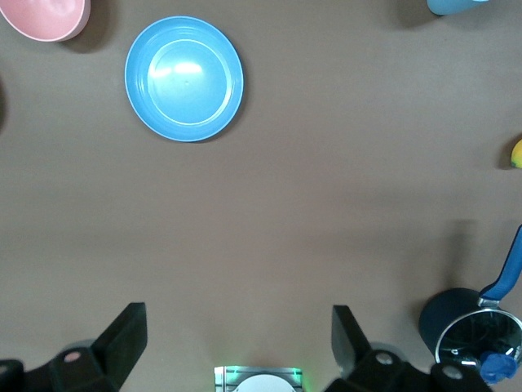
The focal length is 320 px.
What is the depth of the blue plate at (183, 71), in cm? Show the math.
Physical span ≈ 20.2 cm
Edges: (139, 34), (228, 123)
Span in pixels = √((228 − 139)² + (123 − 34)²) = 126 px
Distance from the camera = focal length × physical span ÷ span in pixels = 320 × 20.2 ÷ 126 = 51.3 cm
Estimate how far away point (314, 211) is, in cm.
60.8
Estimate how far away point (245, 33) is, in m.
0.530
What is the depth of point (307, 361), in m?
0.697
